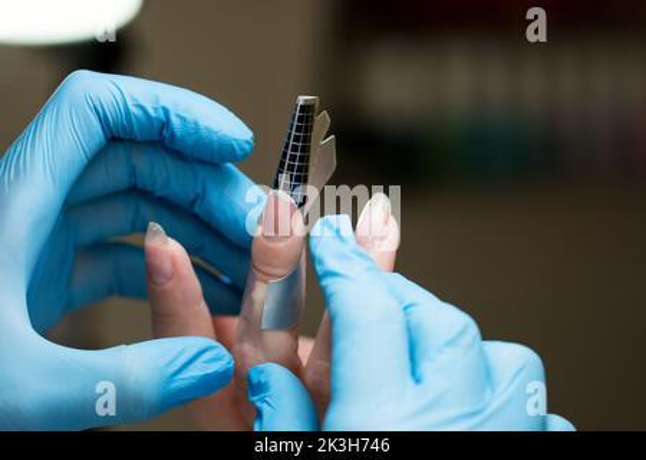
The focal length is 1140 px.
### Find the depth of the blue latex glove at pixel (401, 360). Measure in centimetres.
Approximately 34.3 cm.

